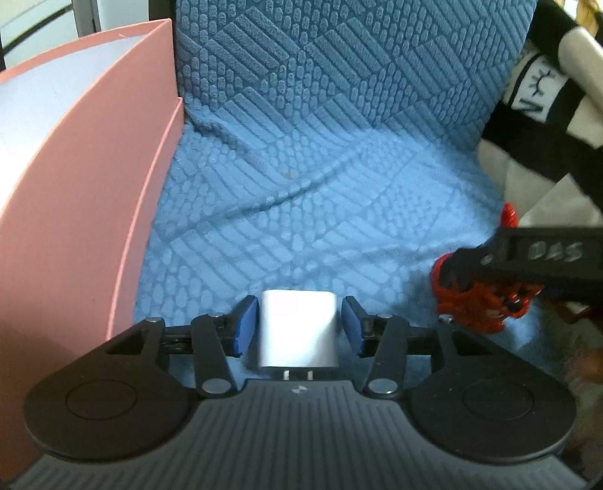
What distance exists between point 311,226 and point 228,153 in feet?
0.350

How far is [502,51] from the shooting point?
0.192m

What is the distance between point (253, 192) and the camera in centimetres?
22.4

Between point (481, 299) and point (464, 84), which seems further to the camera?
point (464, 84)

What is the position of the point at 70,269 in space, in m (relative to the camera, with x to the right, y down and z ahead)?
(-0.097, 0.013, 0.091)

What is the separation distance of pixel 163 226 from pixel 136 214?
3.5 cm

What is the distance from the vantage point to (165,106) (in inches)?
7.91

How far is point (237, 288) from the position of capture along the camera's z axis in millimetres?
177

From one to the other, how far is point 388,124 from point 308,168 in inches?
4.77

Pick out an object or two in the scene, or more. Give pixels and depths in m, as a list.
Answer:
- white USB charger block (299, 328): 0.132 m
- blue textured seat cover (302, 196): 0.227 m
- pink box (75, 207): 0.095 m

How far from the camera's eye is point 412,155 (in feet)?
0.934

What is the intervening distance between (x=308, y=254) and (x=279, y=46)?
0.621 ft

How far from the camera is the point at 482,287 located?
145 millimetres

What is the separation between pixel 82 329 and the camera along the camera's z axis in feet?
0.314

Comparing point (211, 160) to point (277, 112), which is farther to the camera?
point (277, 112)

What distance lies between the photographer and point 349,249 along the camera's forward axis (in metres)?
0.205

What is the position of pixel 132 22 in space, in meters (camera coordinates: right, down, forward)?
(-0.157, -0.203, 0.172)

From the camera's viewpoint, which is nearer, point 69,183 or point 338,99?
point 69,183
